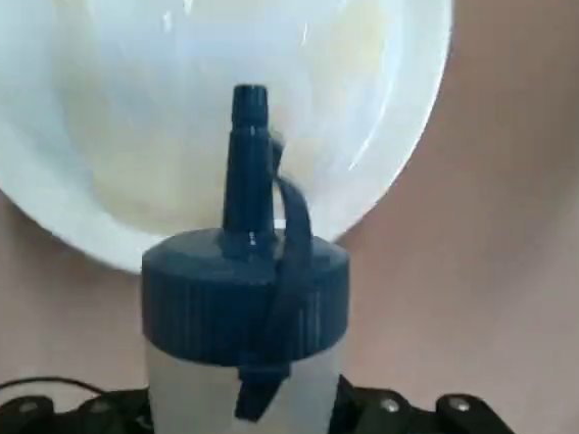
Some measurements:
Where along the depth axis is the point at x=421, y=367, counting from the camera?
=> About 307 mm.
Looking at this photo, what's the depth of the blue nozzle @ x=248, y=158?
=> It's roughly 93 mm from the lens.
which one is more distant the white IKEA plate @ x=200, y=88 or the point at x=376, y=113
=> The point at x=376, y=113 sits farther back.
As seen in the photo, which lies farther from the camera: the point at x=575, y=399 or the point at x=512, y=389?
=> The point at x=575, y=399, by depth.
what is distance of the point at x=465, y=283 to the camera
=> 284 mm, roughly.
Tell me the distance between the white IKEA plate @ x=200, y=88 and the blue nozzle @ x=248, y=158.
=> Best guess: 74 mm.
